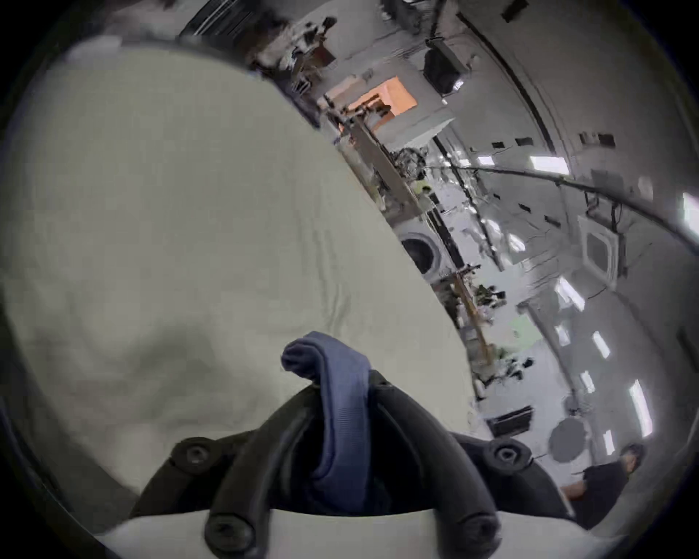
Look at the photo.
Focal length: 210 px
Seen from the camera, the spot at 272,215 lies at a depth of 317mm.
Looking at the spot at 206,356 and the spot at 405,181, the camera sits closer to the spot at 206,356.
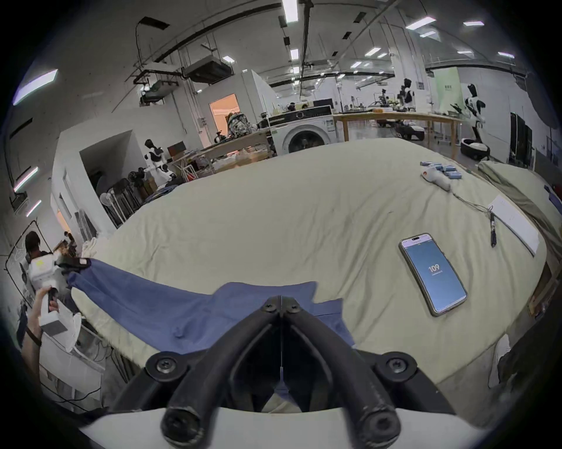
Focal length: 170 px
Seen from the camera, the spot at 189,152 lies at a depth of 4935mm.
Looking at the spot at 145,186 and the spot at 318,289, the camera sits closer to the spot at 318,289.
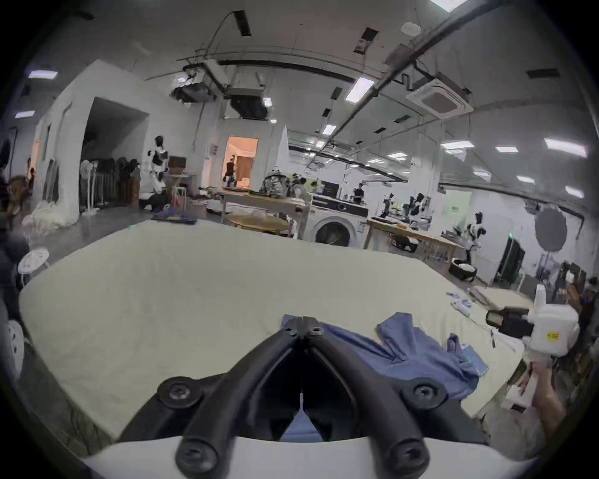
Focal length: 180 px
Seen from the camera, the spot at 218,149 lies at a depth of 5628mm.
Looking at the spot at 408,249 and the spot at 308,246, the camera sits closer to the spot at 308,246.
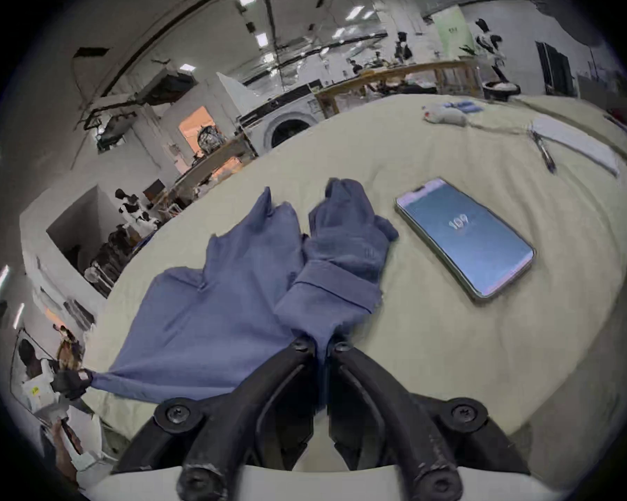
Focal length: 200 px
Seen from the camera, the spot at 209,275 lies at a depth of 288mm.
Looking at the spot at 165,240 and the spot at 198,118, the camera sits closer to the spot at 165,240.
